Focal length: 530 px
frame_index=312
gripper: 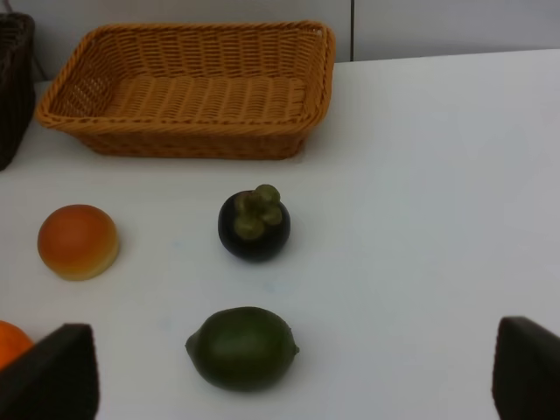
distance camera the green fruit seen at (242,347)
~36.1 cm
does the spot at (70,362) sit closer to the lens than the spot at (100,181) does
yes
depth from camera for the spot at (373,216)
~49.7 cm
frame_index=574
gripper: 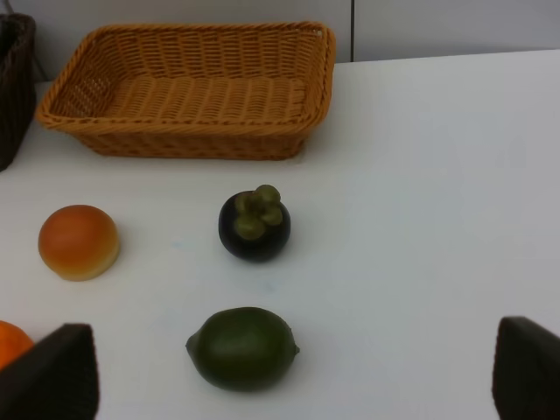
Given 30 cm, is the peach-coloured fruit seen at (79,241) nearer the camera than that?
no
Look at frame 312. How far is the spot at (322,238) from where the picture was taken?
~48.4 cm
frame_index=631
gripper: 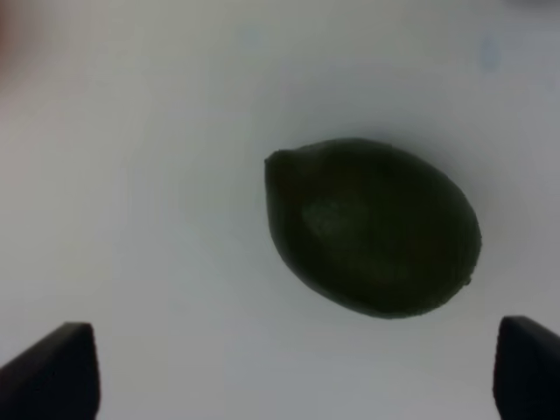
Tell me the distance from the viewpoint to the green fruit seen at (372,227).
~17.6 cm
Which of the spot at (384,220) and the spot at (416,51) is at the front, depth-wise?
the spot at (384,220)
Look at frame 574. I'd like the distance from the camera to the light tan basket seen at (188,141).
~53.5 cm
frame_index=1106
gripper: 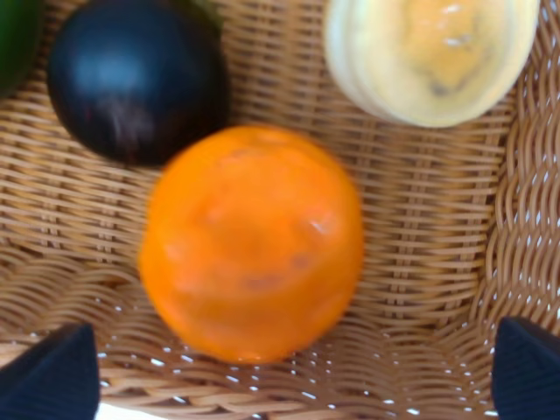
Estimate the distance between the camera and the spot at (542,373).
~9.9 cm
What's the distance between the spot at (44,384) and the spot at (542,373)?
~9.0 cm
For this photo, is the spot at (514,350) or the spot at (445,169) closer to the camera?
the spot at (514,350)
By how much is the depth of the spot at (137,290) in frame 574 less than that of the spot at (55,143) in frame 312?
14.5 cm
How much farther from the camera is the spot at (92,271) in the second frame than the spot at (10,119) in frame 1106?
23.3 cm
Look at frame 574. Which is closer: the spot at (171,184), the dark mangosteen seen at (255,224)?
the dark mangosteen seen at (255,224)
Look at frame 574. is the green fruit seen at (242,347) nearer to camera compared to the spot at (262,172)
yes
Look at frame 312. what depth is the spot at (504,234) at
~47.2 cm
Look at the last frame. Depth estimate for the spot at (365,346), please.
~20.8 cm
